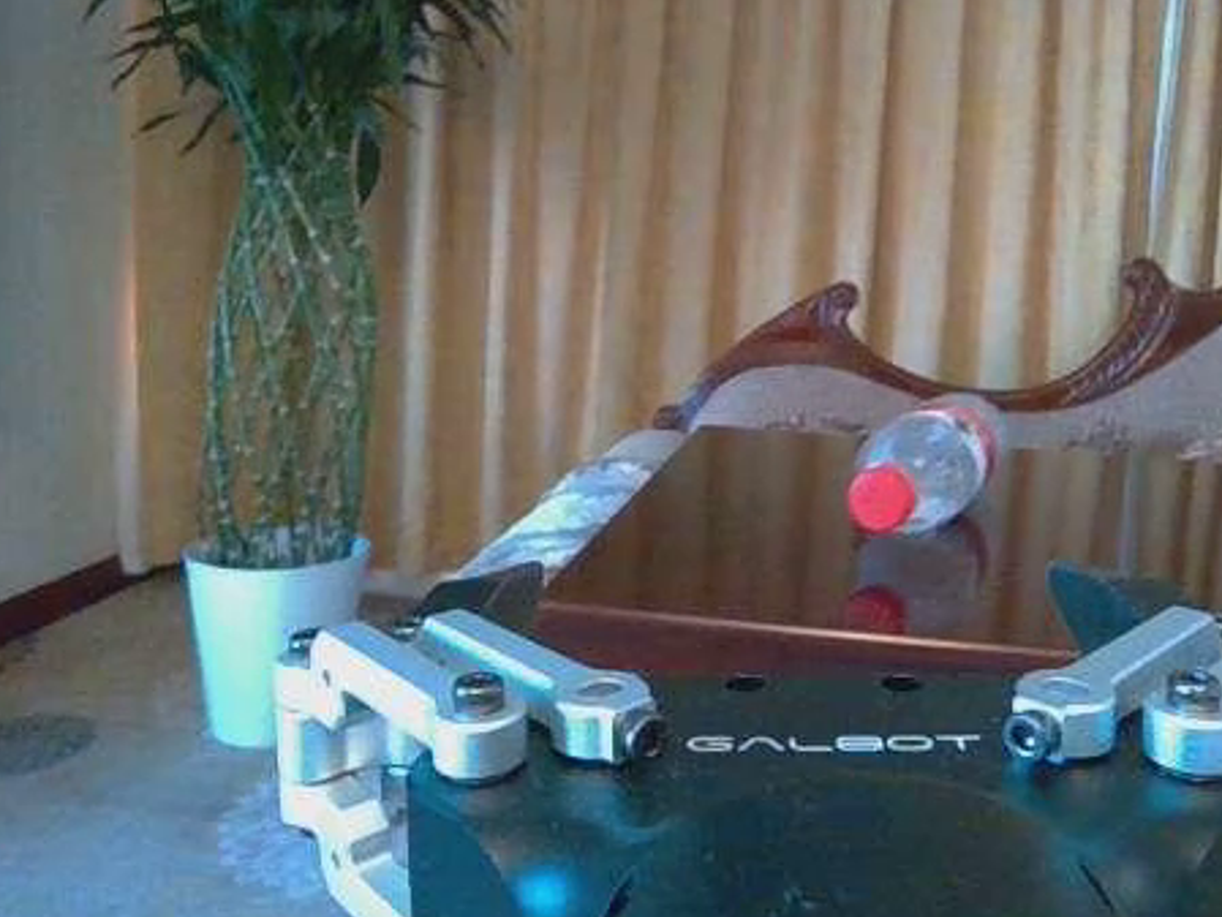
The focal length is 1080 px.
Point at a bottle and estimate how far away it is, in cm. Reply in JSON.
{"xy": [923, 463], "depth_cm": 58.7}
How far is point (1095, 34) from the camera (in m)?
2.454
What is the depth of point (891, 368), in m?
2.017
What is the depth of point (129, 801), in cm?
175.8
